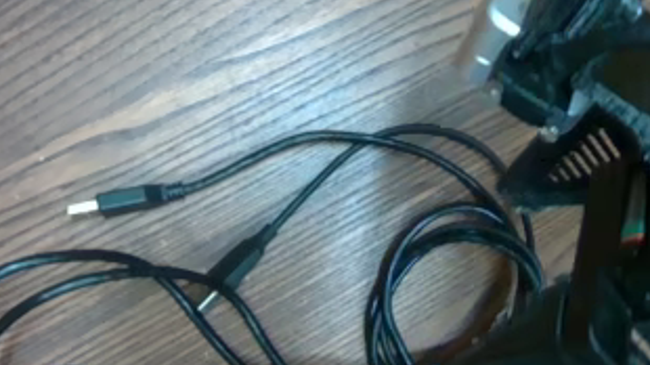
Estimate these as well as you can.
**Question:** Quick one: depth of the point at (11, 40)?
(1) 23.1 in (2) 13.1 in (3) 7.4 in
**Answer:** (2)

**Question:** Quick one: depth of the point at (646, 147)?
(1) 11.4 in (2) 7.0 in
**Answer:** (2)

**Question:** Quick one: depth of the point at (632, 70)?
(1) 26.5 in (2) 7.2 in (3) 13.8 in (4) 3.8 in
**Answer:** (2)

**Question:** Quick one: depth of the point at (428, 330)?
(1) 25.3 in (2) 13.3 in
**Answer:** (2)

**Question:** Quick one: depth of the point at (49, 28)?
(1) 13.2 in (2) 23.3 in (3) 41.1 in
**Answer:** (1)

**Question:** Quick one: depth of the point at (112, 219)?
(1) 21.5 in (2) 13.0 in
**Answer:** (2)

